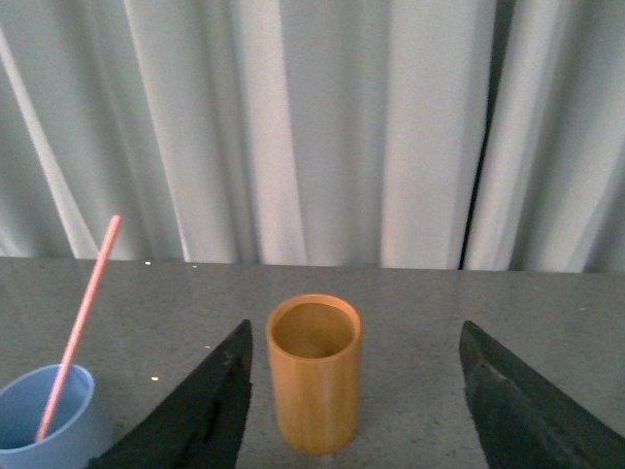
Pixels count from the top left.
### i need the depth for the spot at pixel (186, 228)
633 mm

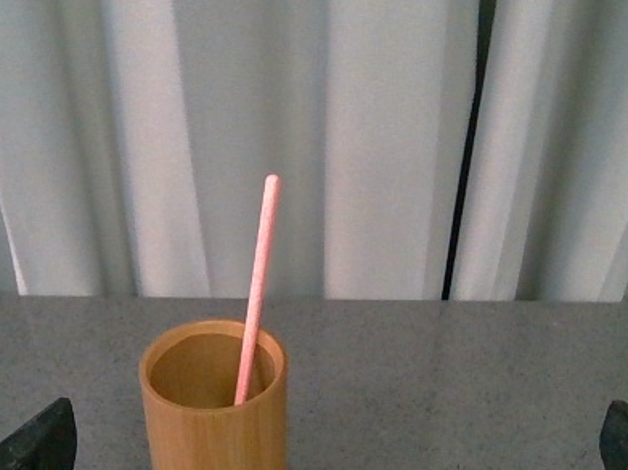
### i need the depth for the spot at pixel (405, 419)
496 mm

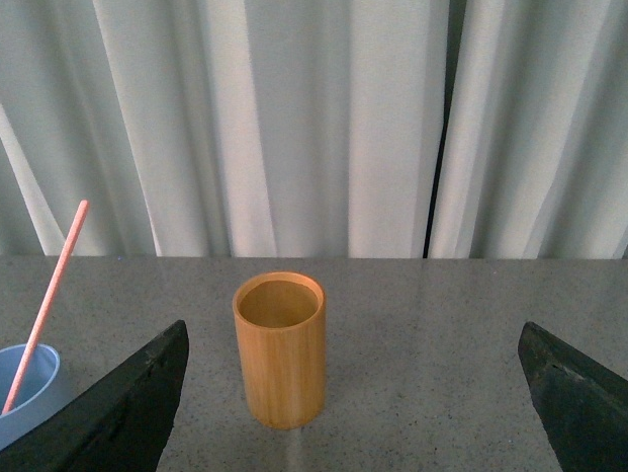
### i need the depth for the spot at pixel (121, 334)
502 mm

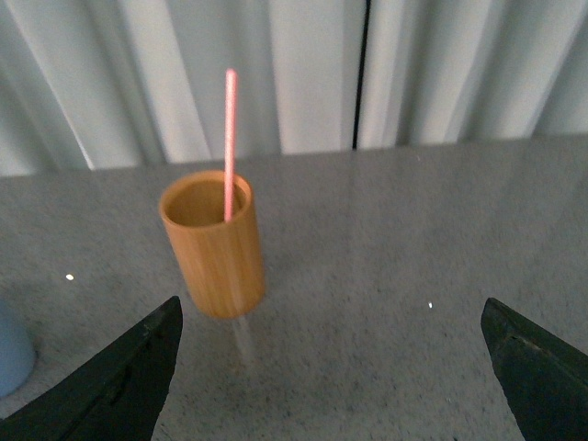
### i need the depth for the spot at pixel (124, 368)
73 mm

